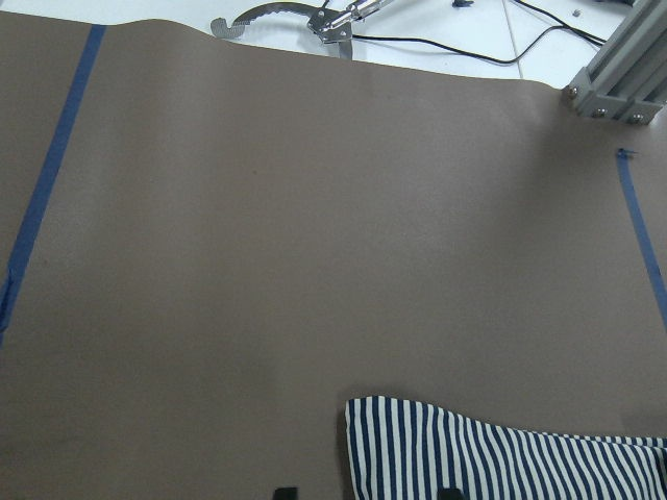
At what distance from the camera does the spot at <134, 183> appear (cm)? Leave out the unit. 29.8
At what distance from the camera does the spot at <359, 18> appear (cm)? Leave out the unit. 52.8
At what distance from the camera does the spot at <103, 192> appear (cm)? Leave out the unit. 29.2
